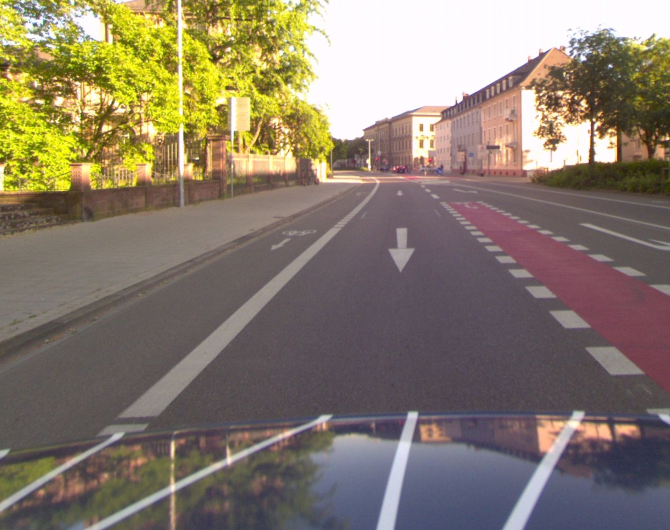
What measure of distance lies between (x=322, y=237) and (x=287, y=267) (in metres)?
3.41

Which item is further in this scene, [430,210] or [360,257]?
[430,210]

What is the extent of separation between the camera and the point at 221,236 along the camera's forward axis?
11.9 metres

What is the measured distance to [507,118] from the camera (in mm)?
58615

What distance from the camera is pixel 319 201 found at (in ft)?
71.2

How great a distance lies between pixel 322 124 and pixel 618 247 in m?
35.1

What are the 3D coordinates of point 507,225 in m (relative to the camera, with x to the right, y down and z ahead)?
(4.51, -0.99, 12.29)

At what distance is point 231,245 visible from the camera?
10.7 meters

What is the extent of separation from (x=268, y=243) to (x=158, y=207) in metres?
7.36

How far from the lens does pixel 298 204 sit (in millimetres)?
20512

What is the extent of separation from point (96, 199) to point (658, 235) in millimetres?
13859

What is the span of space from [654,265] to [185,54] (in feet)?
53.7

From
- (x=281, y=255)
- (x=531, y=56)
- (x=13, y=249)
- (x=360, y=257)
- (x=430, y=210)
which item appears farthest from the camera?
(x=531, y=56)

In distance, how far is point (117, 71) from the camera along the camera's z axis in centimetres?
1547

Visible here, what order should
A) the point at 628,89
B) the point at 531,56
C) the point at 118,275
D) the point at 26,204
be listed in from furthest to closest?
the point at 531,56, the point at 628,89, the point at 26,204, the point at 118,275

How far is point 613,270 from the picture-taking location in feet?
22.9

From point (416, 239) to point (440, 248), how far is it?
1428 millimetres

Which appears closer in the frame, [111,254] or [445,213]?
[111,254]

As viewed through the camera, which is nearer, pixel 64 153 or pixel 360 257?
pixel 360 257

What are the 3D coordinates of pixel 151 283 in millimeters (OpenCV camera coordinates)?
(-2496, 183, 7595)

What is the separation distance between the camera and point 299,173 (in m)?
36.4

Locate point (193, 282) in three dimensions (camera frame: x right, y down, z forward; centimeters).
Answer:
(-200, 19, 781)

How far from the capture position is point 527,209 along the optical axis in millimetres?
16025
